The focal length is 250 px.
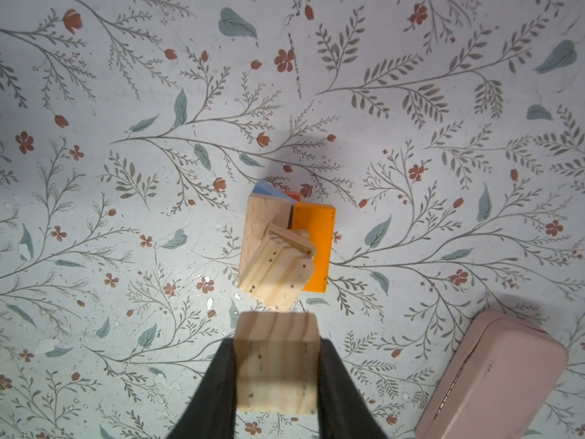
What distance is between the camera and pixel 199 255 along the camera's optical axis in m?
0.230

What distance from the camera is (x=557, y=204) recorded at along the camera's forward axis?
0.234m

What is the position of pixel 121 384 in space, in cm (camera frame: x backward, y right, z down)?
(-25.9, -18.7, 16.8)

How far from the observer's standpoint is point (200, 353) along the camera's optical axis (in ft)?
0.833

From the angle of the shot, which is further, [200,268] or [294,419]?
[294,419]

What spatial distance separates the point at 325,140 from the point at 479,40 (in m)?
0.138

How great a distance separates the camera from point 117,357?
0.825 ft

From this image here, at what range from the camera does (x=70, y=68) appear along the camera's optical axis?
0.619 ft

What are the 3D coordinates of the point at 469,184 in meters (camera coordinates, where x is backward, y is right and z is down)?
(-0.226, 0.155, -0.029)

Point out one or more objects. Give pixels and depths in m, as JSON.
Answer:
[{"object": "plain wood block", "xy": [276, 365], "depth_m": 0.086}]

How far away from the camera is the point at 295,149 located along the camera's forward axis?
21.2cm

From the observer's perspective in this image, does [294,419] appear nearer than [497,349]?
No

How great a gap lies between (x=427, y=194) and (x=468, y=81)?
8.9cm

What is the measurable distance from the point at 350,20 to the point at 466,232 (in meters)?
0.199

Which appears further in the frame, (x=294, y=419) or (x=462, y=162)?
(x=294, y=419)

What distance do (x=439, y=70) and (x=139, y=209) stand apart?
28.1 centimetres

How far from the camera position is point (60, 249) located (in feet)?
0.730

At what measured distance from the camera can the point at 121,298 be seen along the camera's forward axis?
0.776ft
